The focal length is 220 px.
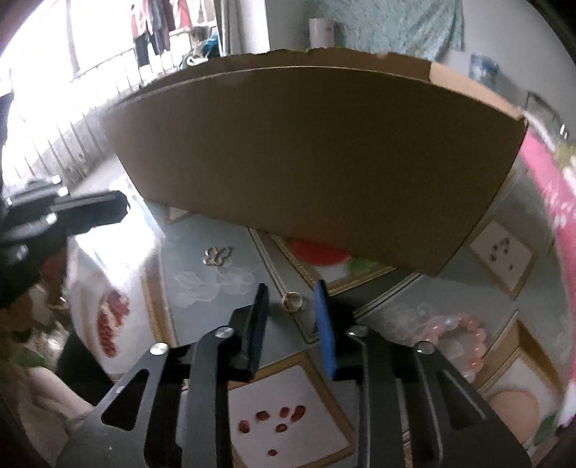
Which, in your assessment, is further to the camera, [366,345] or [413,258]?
[413,258]

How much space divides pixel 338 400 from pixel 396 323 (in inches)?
2.15

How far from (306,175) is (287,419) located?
124 mm

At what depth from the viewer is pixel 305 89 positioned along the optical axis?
0.068 m

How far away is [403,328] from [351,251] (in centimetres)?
5.9

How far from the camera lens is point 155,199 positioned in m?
0.197

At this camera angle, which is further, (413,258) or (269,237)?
(269,237)

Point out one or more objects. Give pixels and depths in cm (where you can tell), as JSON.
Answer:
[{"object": "tabletop", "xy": [202, 259], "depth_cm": 15.1}, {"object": "small ring", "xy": [292, 301]}]

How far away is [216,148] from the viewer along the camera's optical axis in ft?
0.356

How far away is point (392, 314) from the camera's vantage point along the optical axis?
0.381ft

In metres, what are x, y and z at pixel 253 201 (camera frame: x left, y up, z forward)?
(0.026, 0.022, 0.137)

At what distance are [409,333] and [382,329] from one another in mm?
17

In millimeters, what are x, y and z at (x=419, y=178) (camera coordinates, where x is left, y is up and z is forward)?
(-52, 24, 79)

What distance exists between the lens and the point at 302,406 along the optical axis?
0.089m

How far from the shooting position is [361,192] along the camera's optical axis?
0.099m

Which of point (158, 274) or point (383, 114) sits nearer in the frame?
point (383, 114)

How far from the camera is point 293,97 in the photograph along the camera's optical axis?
0.235 feet

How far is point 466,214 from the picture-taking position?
0.080 metres
